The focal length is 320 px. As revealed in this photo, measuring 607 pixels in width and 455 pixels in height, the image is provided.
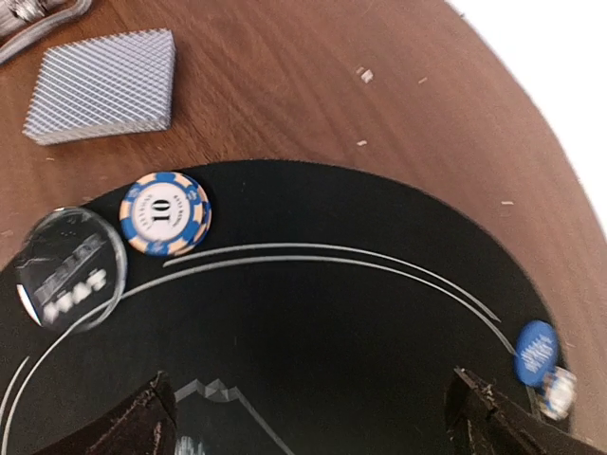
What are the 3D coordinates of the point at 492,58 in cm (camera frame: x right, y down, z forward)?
(18.2, -16.5, 25.2)

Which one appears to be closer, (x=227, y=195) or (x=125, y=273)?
(x=125, y=273)

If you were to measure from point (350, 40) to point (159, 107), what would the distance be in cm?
14.5

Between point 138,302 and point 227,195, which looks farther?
point 227,195

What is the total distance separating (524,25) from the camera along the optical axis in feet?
0.750

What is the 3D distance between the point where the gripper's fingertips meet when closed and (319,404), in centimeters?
6.5

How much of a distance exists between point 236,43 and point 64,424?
0.248m

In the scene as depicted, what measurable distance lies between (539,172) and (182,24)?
307mm

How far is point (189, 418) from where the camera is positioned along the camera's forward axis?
130mm

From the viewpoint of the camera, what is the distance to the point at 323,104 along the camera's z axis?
189 millimetres

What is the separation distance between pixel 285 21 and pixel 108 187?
163 mm

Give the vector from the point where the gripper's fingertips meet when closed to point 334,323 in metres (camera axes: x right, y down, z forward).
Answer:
(0.012, -0.005, 0.066)

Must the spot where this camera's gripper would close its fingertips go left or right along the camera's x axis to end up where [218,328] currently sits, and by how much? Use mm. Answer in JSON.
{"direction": "left", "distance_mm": 44}

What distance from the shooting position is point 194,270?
0.484ft

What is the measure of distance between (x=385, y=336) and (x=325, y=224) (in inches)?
2.69

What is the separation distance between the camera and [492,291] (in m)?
0.186

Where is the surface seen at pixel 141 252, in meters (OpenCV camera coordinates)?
(-0.081, 0.013, 0.142)

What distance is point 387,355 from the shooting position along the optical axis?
16.0cm

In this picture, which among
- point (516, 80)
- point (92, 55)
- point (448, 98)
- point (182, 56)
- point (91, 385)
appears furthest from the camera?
point (516, 80)

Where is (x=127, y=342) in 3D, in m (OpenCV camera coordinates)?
(-0.087, 0.056, 0.131)

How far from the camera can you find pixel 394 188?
18.4 centimetres

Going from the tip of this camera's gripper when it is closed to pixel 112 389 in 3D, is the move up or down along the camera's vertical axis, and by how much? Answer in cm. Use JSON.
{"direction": "down", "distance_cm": 2.6}

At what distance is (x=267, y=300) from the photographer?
0.153 m

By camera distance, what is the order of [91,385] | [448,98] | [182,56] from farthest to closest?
[448,98] > [182,56] > [91,385]

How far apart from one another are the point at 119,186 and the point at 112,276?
0.158 ft

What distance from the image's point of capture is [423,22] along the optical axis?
0.778ft

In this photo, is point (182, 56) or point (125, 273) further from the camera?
point (182, 56)
